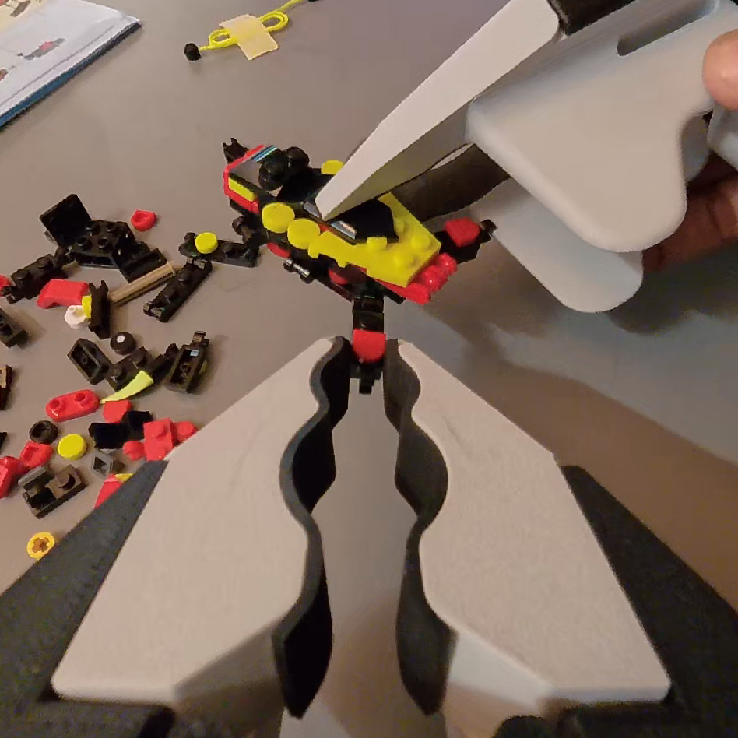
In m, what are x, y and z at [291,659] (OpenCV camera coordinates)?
(-0.009, 0.033, 0.069)

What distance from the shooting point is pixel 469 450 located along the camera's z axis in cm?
9.6

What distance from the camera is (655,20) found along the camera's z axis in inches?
5.43

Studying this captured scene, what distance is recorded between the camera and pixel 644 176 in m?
0.132

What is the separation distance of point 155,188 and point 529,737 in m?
0.245

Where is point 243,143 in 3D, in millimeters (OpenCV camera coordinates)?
(-52, -92, 266)

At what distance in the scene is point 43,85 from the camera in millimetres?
289

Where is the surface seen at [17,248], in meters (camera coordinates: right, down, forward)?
(-0.134, -0.044, 0.242)

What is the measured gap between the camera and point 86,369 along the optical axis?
20.7cm

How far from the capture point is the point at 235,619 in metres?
0.070

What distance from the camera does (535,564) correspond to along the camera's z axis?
0.252ft

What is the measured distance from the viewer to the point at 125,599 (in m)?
0.072

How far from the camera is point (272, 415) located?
10.4 centimetres
